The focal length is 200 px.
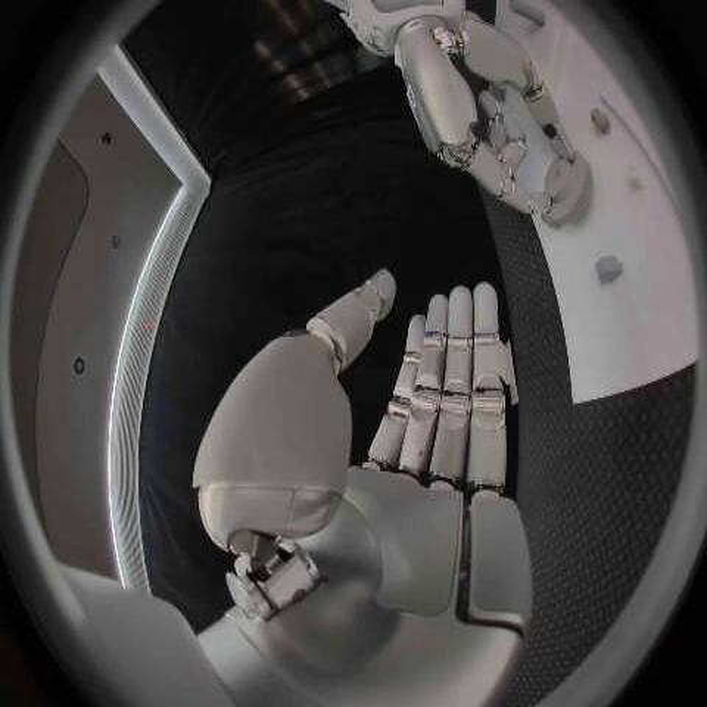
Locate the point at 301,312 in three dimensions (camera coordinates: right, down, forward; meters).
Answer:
(-0.191, -0.112, 0.658)

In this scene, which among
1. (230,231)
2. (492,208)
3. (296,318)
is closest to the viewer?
(492,208)

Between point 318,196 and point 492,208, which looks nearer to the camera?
point 492,208

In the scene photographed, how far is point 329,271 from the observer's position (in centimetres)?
66.4

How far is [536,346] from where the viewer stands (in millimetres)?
194

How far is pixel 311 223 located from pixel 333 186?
0.189 meters

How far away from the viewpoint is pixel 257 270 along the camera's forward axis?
2.518 feet

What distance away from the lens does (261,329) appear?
0.689 meters

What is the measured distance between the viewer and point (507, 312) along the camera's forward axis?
0.914 ft

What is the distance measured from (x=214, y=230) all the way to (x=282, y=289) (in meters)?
0.773

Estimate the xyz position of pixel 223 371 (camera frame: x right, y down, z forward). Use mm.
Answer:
(-534, 57, 691)

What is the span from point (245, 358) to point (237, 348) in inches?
2.45

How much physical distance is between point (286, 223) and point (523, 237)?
87.8cm

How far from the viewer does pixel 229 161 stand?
1070mm

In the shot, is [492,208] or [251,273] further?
[251,273]

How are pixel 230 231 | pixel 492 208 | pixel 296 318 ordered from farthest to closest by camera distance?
pixel 230 231, pixel 296 318, pixel 492 208

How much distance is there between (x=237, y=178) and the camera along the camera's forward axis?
1.039 meters

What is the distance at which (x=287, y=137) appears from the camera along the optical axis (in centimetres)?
95.2

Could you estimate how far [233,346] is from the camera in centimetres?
70.4

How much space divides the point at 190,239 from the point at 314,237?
110.4 centimetres

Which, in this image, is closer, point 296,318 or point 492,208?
point 492,208

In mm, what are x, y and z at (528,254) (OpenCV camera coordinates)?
(230, -108, 198)

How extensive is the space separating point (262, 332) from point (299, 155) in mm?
896
